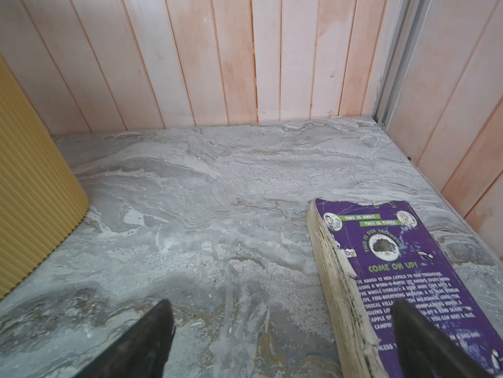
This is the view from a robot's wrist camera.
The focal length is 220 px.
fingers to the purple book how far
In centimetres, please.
~17 cm
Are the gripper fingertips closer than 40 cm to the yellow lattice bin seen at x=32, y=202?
yep
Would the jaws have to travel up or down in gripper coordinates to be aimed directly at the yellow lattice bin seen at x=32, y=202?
down
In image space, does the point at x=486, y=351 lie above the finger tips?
nope
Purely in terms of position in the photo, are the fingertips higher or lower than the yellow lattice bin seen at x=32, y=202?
lower
